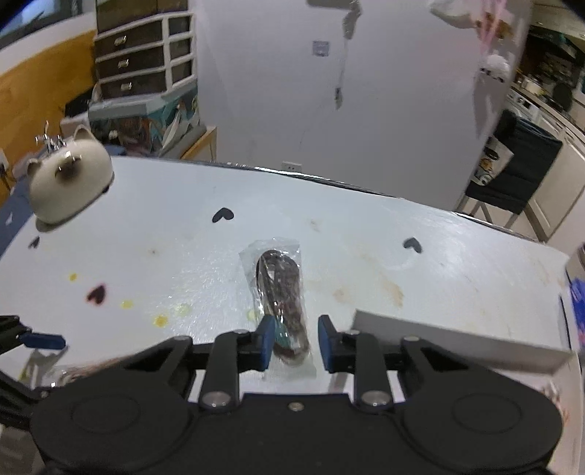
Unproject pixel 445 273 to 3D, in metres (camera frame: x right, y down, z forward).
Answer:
(0.191, 0.025, 0.317)

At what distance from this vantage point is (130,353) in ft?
0.740

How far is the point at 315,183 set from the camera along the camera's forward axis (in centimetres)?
41.1

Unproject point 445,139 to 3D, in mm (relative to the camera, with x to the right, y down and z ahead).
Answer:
(550, -428, 842)

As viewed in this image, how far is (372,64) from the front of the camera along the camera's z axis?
714 mm

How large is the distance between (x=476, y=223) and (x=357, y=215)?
0.709ft

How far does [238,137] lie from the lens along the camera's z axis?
3.417 ft

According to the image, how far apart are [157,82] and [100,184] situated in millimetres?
554

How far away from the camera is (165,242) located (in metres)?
0.320

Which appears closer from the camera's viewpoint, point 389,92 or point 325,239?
point 325,239

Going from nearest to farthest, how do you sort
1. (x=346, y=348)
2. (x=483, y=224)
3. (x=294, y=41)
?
(x=346, y=348) < (x=483, y=224) < (x=294, y=41)

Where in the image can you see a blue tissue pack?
(580,296)

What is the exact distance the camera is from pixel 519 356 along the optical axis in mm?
215

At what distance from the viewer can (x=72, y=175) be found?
0.306 metres

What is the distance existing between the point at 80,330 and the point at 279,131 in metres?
0.965

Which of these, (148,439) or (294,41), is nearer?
(148,439)

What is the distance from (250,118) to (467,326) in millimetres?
1015

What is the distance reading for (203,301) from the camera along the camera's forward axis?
27.4cm
